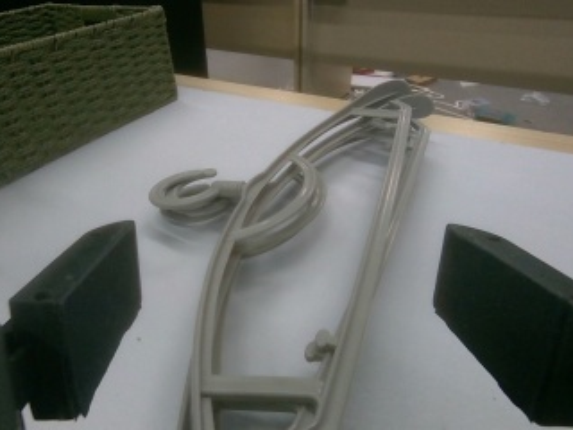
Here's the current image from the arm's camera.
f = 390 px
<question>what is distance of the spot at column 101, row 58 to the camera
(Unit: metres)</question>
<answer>Looks like 0.428 metres.</answer>
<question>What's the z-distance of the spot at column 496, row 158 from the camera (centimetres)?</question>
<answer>Roughly 38.6 centimetres.</answer>
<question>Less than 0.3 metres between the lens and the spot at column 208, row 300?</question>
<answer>Yes.</answer>
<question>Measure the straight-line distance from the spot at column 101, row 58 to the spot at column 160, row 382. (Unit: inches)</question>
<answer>14.9 inches or so.</answer>
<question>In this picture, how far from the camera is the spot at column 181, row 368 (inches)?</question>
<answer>Approximately 8.4 inches.</answer>
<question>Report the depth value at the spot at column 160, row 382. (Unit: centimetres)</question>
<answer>Estimated at 20.6 centimetres.</answer>
